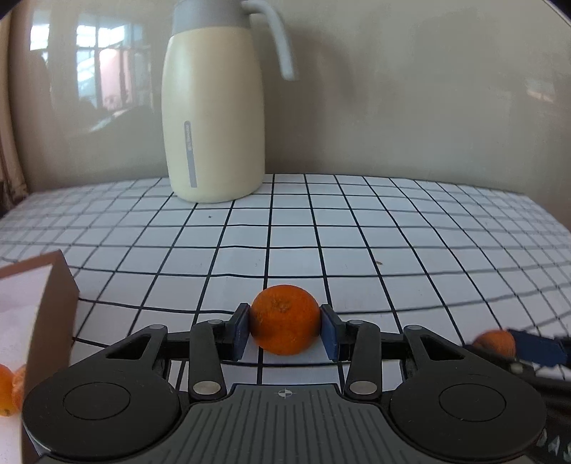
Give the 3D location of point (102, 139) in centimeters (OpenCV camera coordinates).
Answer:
(-34.6, -20.4, 38.6)

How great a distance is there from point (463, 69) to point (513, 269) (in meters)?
0.360

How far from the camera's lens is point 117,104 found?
1.159 feet

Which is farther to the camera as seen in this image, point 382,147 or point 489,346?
point 382,147

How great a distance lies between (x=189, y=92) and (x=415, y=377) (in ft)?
1.012

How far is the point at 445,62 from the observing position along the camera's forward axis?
31.2cm

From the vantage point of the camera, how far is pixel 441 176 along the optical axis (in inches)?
16.90

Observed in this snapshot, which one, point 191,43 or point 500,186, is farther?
point 500,186

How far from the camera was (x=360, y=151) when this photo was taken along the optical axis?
413 millimetres

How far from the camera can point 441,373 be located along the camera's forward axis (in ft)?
0.198

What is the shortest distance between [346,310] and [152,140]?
41.8 centimetres

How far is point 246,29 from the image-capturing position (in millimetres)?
228

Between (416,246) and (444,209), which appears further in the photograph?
(444,209)

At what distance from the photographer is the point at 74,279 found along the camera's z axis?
0.197 metres

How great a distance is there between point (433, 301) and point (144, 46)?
20.84 inches

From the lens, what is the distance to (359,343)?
0.084m

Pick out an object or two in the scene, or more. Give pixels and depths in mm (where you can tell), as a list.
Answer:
- brown box [53, 285]
- grid-patterned tablecloth [321, 235]: 263 mm
- grey lid [211, 14]
- round tangerine [284, 319]: 127 mm

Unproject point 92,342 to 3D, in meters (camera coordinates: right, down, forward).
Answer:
(-0.139, 0.068, 0.146)
